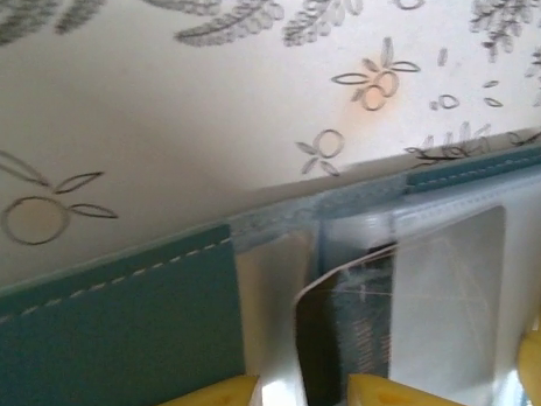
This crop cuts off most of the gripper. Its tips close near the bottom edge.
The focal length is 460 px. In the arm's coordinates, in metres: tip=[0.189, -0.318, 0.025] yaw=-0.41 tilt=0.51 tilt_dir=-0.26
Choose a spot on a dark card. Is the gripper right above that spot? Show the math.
Dark card: at (320, 333)
Spot straight below the gripper: (306, 393)
Gap right in the image ≈ 0.003 m
Gap up in the image ≈ 0.013 m
Image right, in the arm's axes = (cos(yaw), sin(yaw)) = (cos(-0.41), sin(-0.41)) = (0.917, -0.399)
Image up, in the arm's axes = (-sin(yaw), cos(yaw)) = (0.399, 0.917)
Move = gap right * image right + gap up * image up = 0.003 * (0.917, -0.399) + 0.013 * (0.399, 0.917) = (0.008, 0.011) m
Target = tip + move = (0.189, -0.318) + (0.008, 0.011) = (0.197, -0.307) m
Length of the move = sqrt(0.008^2 + 0.011^2) = 0.014 m
Lined up (within 0.02 m)? 0.014 < 0.02, so yes
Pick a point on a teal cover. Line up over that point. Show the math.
Teal cover: at (72, 344)
Spot straight below the gripper: (306, 393)
Gap right in the image ≈ -0.039 m
Gap up in the image ≈ 0.025 m
Image right, in the arm's axes = (cos(yaw), sin(yaw)) = (cos(-0.41), sin(-0.41)) = (0.917, -0.399)
Image up, in the arm's axes = (-sin(yaw), cos(yaw)) = (0.399, 0.917)
Move = gap right * image right + gap up * image up = -0.039 * (0.917, -0.399) + 0.025 * (0.399, 0.917) = (-0.026, 0.038) m
Target = tip + move = (0.189, -0.318) + (-0.026, 0.038) = (0.163, -0.280) m
Length of the move = sqrt((-0.026)^2 + 0.038^2) = 0.046 m
Already lined up (within 0.02 m)? 0.046 >= 0.02, so no
